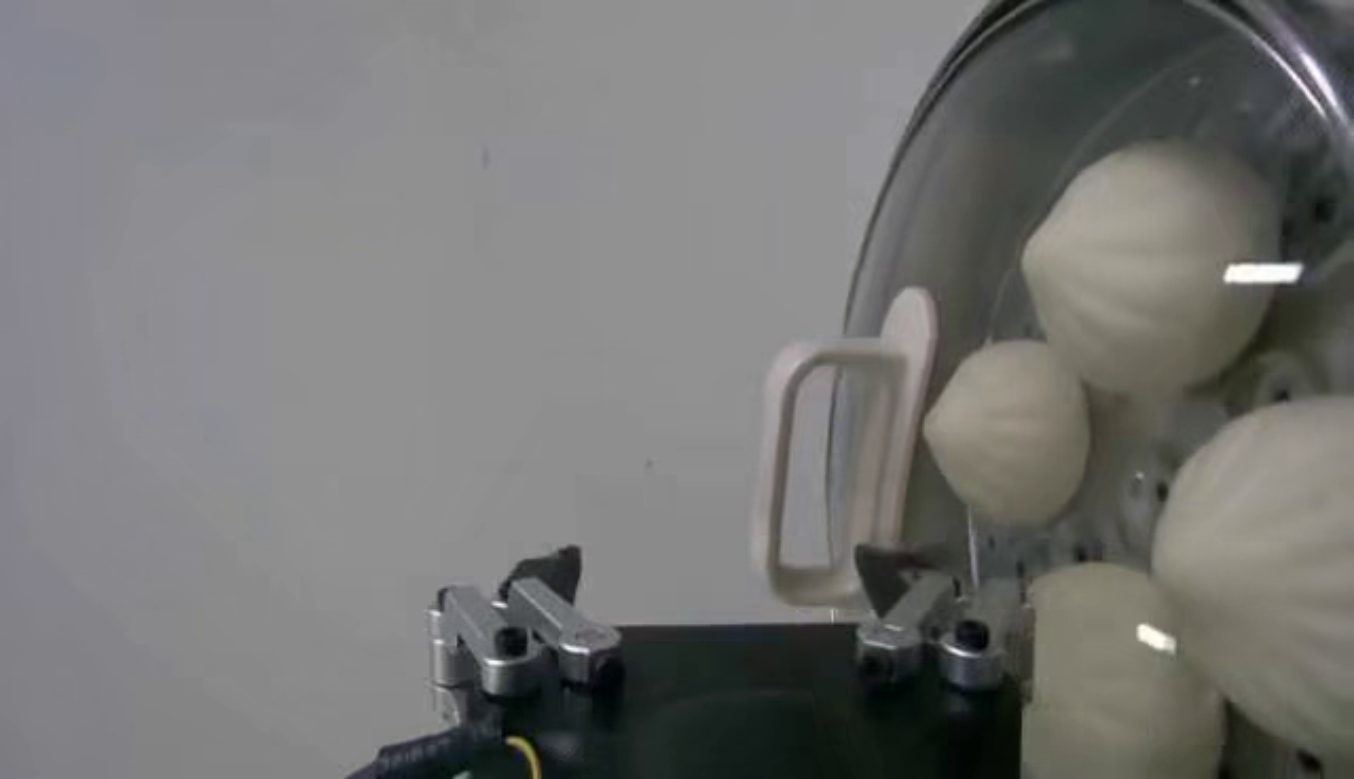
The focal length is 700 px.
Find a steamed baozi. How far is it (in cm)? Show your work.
Position in the image: (1164, 214)
Opposite edges: (1074, 180), (1241, 348)
Apparent span = √((1241 - 1074)² + (348 - 180)²) = 237 px
Real span ≈ 6.8 cm
Distance = focal length × real span / apparent span = 700 × 6.8 / 237 = 20.1 cm
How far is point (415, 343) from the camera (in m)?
0.533
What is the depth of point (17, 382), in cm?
51.2
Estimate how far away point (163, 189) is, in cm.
50.6
